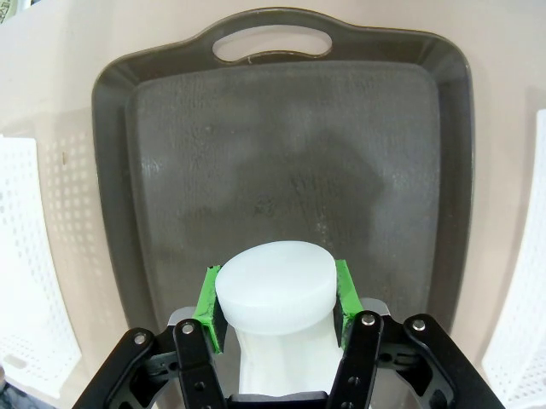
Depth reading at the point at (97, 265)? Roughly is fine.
27 centimeters.
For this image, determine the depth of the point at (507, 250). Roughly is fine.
23 centimeters.
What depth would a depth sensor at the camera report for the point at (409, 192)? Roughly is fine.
23 centimeters.
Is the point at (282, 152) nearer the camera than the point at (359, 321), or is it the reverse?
The point at (359, 321).
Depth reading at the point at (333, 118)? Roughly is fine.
22 centimeters.
